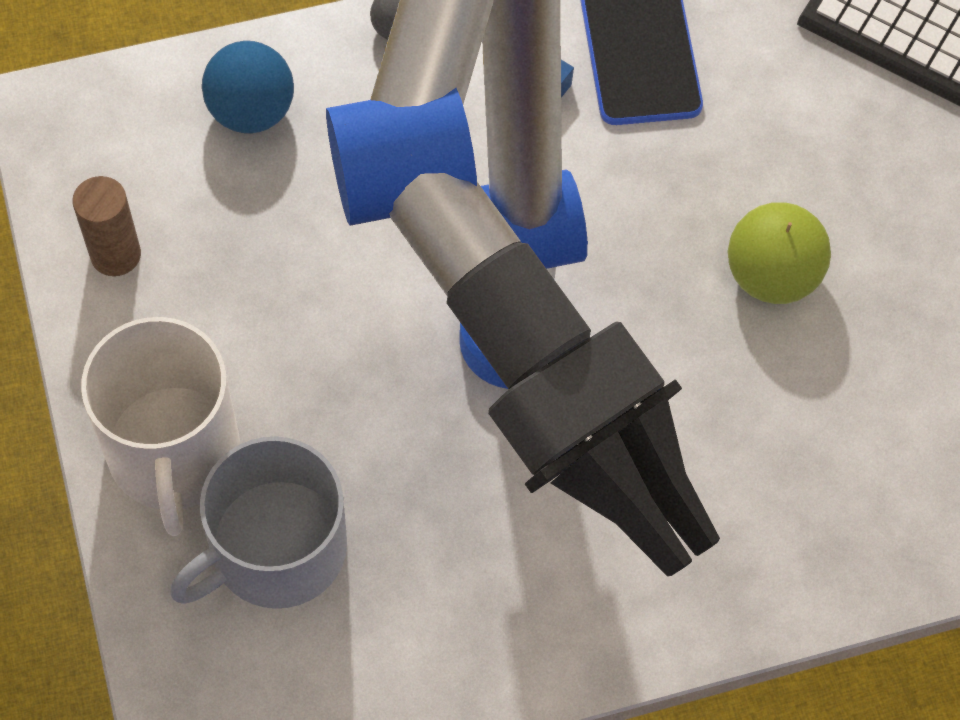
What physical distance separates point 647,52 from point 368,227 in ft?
0.836

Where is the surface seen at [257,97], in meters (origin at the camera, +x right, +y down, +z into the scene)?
(-0.158, -0.187, 1.387)

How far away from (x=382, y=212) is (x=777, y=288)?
0.478 meters

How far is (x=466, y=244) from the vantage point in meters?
0.929

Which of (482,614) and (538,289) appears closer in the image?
(538,289)

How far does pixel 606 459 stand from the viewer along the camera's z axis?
91.0 centimetres

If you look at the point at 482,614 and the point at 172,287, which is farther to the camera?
the point at 172,287

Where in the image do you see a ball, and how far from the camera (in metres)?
[247, 87], 1.383 metres

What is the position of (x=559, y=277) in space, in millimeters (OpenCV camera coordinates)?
(57, -59, 1398)

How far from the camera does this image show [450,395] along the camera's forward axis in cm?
135.7

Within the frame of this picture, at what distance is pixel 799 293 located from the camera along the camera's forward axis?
4.450 feet

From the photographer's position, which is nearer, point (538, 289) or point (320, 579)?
point (538, 289)

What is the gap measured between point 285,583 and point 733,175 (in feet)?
1.510

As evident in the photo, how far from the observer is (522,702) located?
1.269 m

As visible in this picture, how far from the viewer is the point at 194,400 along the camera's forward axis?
4.412ft

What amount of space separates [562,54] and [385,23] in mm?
137

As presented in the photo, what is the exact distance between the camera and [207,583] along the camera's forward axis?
1.270 metres

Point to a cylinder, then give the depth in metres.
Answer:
(107,225), 1.319 metres

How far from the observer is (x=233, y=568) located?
48.57 inches
